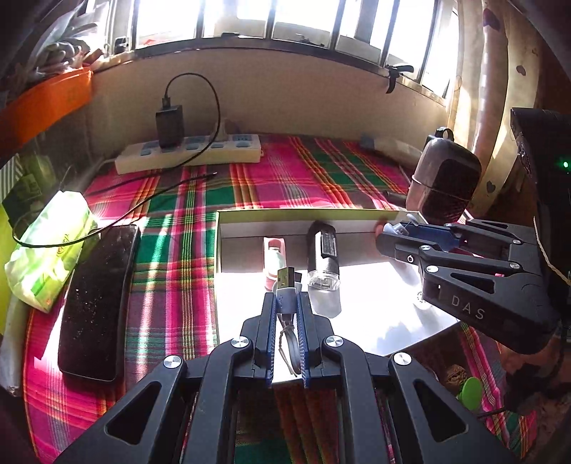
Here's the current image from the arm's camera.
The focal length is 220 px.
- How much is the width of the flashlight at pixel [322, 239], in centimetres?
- 2.6 cm
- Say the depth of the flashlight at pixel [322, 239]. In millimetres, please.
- 201 mm
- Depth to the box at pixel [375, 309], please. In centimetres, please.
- 18.2 cm
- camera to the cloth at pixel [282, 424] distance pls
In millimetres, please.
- 111 mm
